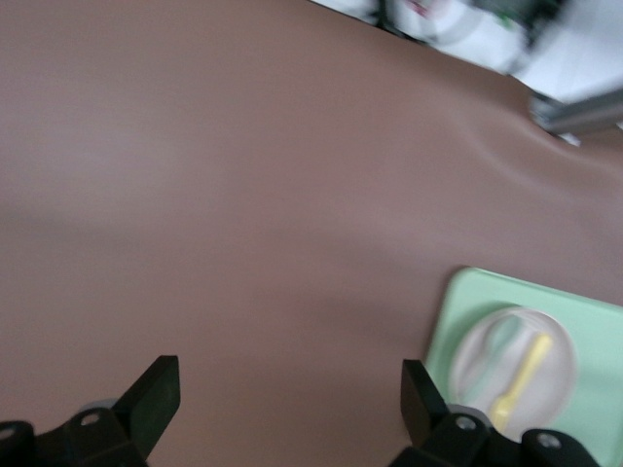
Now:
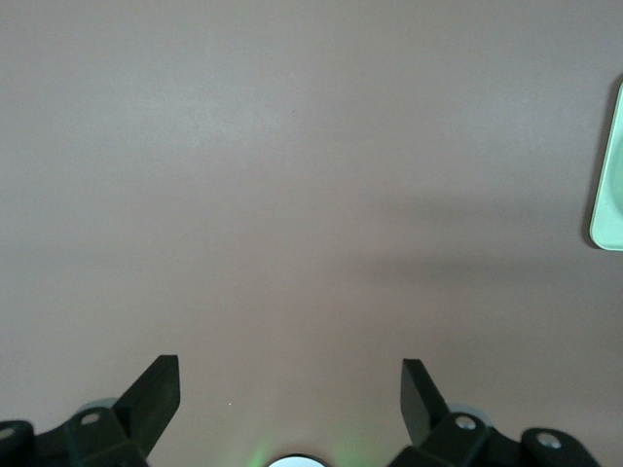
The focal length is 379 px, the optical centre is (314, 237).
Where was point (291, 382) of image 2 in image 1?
out of view
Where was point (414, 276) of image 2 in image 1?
[209, 453]
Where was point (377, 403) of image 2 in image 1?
out of view
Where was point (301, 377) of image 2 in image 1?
out of view
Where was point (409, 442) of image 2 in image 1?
on the gripper
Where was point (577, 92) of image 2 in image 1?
[414, 277]
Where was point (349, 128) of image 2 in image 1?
[159, 267]
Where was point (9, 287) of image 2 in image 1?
out of view
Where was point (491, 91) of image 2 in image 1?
[329, 258]
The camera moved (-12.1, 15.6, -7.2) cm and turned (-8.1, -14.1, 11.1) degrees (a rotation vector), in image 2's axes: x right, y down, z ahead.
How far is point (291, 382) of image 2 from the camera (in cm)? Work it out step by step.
In image 1: out of view, so can't triangulate
Depth by eye ≈ 65.9 cm
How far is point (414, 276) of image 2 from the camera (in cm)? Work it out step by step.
In image 1: (209, 453)
Lens distortion: small
Corrected for the turn = (209, 453) rotated by (8.1, 14.1, -11.1) degrees = (342, 389)
Shift in y = 389 - 276 = 113 px
Pixels from centre = 389 - 237 = 152 px
Depth = (focal length × move down - pixels from centre × move ahead) / shift = (379 × 15.6 - 152 × (-7.2)) / 113 = (5912.4 - (-1094.4)) / 113 = 7006.8 / 113 = 62.0 cm
